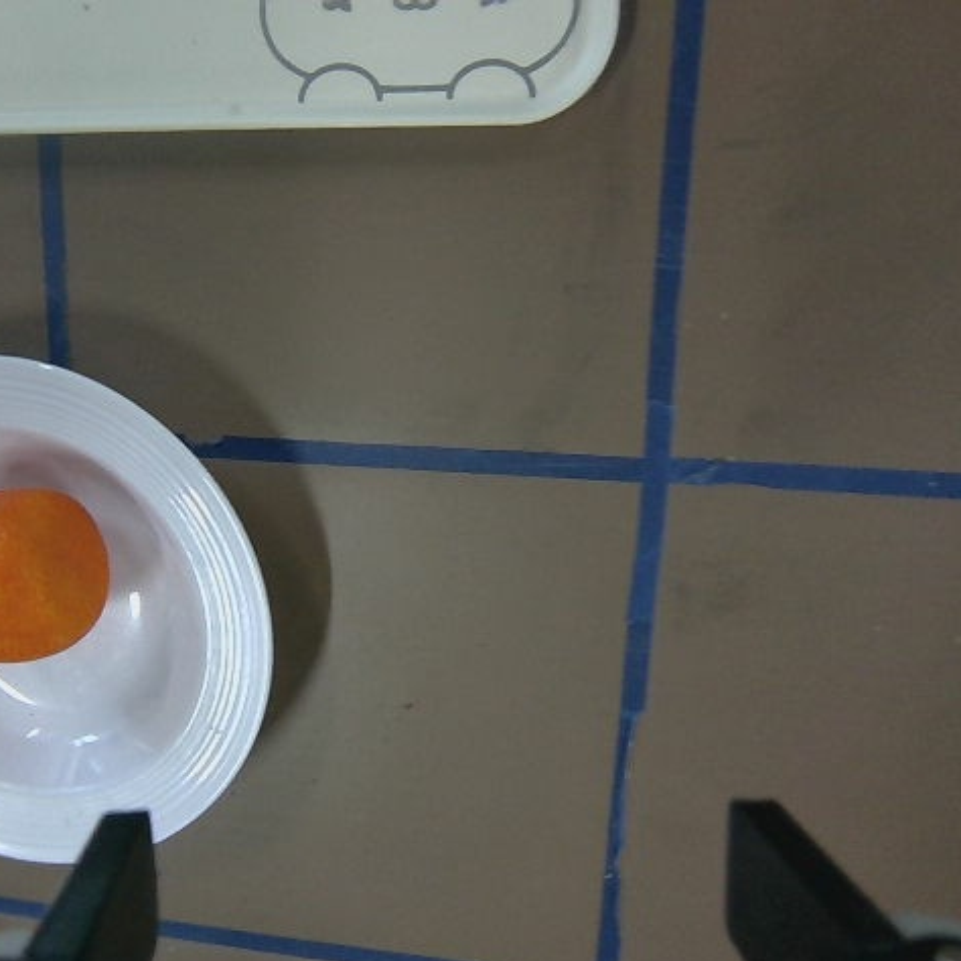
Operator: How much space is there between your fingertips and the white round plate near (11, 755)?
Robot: ~328 mm
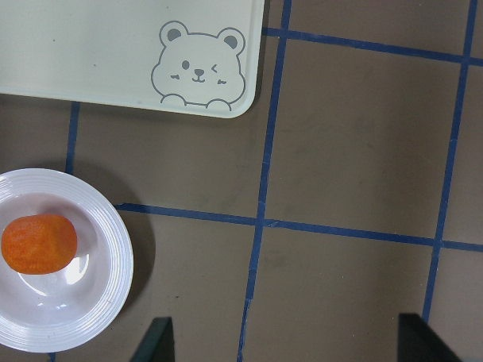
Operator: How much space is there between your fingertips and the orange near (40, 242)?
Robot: ~347 mm
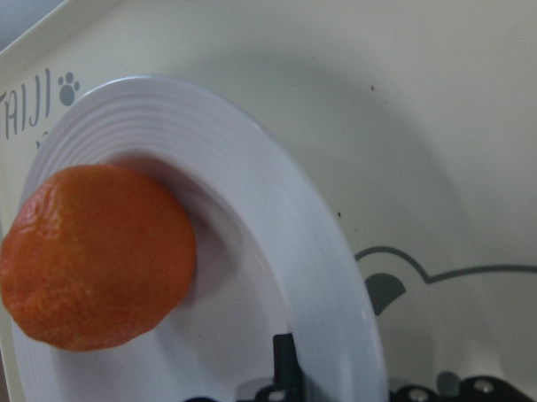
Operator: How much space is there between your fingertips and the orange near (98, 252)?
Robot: ~87 mm
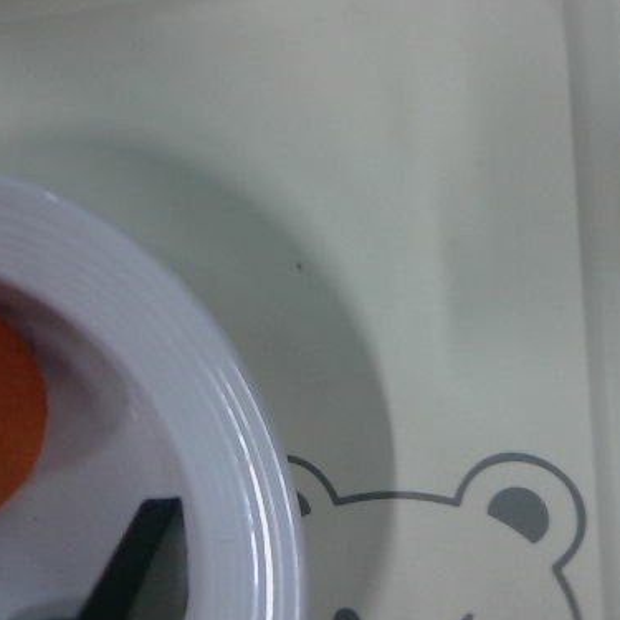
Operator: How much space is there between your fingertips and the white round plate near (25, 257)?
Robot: ~129 mm
